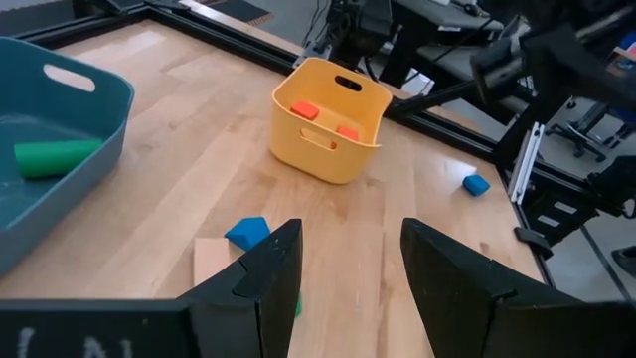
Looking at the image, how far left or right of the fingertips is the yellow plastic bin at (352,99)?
From here, 40mm right.

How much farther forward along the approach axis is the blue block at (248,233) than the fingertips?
Around 163mm to go.

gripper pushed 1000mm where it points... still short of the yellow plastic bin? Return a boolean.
False

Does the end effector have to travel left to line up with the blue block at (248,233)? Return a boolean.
True

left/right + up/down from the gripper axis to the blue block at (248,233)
It's 76mm left and 88mm down in the gripper's frame.

